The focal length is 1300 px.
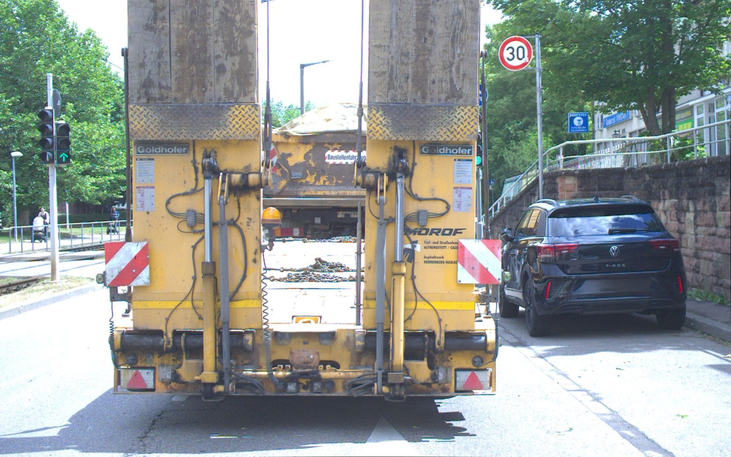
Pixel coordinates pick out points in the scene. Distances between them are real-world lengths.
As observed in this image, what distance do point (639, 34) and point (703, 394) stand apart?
719 inches

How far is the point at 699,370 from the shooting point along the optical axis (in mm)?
11682

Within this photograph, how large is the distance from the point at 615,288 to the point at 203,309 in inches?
270

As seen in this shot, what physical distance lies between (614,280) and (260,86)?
710 centimetres

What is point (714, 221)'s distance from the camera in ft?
56.5

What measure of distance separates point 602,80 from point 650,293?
11.9m

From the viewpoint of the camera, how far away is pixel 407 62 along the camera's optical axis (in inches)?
325

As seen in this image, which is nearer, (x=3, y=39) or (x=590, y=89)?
(x=590, y=89)

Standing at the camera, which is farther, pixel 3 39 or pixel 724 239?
pixel 3 39

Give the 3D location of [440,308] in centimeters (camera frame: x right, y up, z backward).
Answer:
(50, -55, -849)

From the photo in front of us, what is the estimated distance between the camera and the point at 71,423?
30.1ft

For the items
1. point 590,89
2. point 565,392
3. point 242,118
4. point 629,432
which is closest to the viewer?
point 242,118

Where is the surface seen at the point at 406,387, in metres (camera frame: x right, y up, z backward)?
(0.28, -1.04, -8.31)

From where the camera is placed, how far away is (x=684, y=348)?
13478 millimetres

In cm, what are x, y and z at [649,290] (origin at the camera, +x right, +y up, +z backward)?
(314, -72, -1431)

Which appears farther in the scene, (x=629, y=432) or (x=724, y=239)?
(x=724, y=239)

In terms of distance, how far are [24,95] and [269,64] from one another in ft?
193

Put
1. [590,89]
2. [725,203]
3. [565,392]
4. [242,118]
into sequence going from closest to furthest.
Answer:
[242,118] → [565,392] → [725,203] → [590,89]

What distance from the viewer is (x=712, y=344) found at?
44.9 feet

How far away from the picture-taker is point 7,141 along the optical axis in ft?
220

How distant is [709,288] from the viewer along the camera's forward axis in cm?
1750

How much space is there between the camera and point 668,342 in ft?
46.2

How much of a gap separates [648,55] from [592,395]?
57.8 ft
